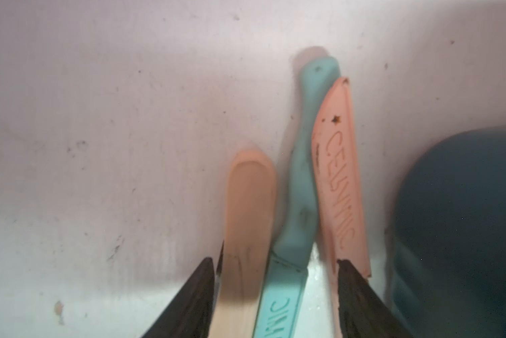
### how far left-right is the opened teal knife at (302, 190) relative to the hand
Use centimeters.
1.3 cm right.

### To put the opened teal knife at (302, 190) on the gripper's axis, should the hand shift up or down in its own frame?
It's up.

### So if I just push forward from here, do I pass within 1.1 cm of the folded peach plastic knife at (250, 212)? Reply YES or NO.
NO.

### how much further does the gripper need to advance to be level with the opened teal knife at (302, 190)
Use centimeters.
1.7 cm from the fingertips.

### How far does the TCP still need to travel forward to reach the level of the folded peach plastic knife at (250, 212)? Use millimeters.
Looks like 12 mm.

